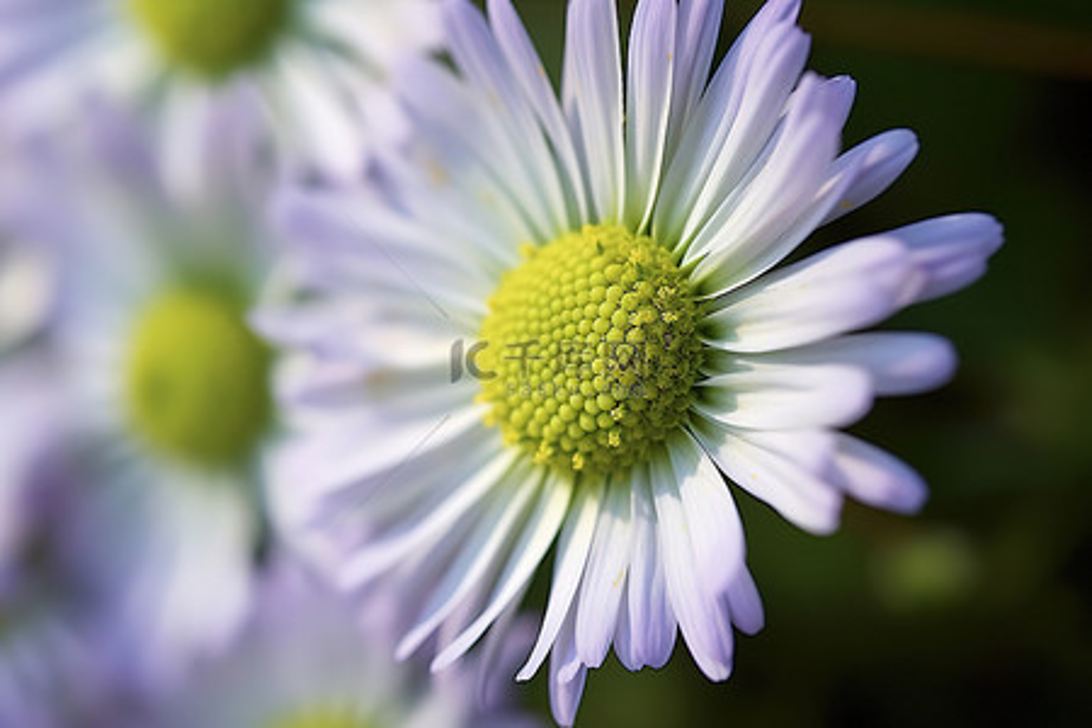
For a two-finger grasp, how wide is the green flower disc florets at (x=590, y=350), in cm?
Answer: around 1.1 centimeters
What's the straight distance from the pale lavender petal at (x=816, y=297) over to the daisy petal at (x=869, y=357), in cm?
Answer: around 0.4 centimeters
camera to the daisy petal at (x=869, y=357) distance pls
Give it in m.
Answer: around 0.085 meters
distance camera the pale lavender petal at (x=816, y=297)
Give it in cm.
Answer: around 8.5 centimeters
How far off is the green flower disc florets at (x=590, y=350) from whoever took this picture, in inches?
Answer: around 3.8 inches
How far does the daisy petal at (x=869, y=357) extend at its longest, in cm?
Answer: around 1.0 centimeters
